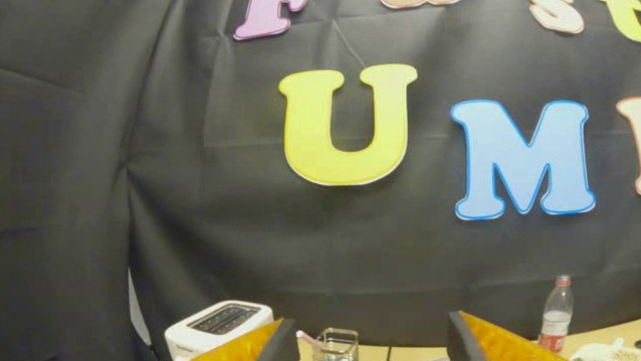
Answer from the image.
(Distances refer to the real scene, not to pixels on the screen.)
Operator: Please compute the straight-line distance between the spot at (592,256) and the spot at (551,81). Round it.
Robot: 52 cm
Operator: Please compute the straight-line distance between the spot at (380,86) and the spot at (568,274). Round it.
Robot: 70 cm
Operator: Please compute the straight-line distance between the spot at (122,211) and the spot at (208,0). Round it.
Robot: 90 cm
Operator: Is the spot at (411,164) more in the foreground than the spot at (208,0)? Answer yes or no.
Robot: yes
Operator: ok so the spot at (592,256) and the spot at (551,81), which one is further away from the camera in this shot
Robot: the spot at (551,81)
